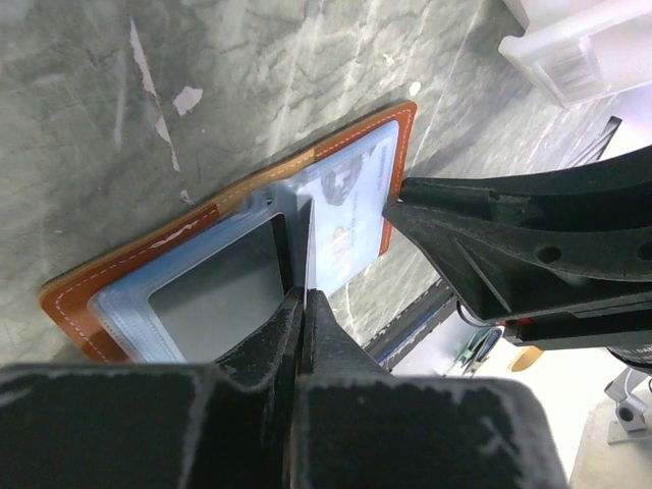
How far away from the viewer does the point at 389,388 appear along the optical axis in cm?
3.3

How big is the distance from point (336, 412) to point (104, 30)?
0.097m

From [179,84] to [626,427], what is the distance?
38.78 inches

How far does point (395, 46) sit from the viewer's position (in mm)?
157

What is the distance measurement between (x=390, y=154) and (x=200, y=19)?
0.101 meters

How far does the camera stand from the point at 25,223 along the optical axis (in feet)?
0.325

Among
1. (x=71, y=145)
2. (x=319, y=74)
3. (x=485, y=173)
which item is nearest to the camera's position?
(x=71, y=145)

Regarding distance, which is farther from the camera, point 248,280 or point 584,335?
point 584,335

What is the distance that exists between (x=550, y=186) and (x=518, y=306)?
58mm

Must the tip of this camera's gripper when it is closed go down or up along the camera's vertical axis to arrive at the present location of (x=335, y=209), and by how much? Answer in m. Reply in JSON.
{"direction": "up", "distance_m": 0.035}

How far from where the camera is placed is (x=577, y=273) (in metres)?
0.149

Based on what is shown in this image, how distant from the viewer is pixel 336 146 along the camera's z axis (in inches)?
6.21

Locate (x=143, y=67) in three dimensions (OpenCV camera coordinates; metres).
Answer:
(-0.045, -0.044, 0.098)

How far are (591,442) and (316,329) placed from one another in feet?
3.162

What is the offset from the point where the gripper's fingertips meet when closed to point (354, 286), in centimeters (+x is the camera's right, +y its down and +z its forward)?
(1.8, 0.7, 11.1)

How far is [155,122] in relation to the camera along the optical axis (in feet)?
0.354

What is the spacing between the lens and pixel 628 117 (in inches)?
23.16

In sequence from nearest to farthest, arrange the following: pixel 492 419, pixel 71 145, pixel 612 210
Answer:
pixel 492 419 < pixel 71 145 < pixel 612 210

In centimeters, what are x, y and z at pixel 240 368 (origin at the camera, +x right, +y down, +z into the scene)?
(-1.6, 2.3, 7.5)

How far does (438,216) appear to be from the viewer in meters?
0.189

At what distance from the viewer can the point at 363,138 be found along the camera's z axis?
0.164 metres

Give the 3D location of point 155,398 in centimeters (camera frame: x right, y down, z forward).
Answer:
(-1.4, 1.2, 3.3)

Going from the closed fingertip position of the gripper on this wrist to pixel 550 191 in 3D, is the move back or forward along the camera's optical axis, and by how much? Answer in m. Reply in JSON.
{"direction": "forward", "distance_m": 0.025}

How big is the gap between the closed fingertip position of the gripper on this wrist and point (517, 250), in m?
0.082

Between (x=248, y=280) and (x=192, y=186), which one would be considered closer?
(x=192, y=186)

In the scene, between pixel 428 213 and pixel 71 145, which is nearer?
pixel 71 145

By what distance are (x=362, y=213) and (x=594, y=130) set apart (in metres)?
0.486
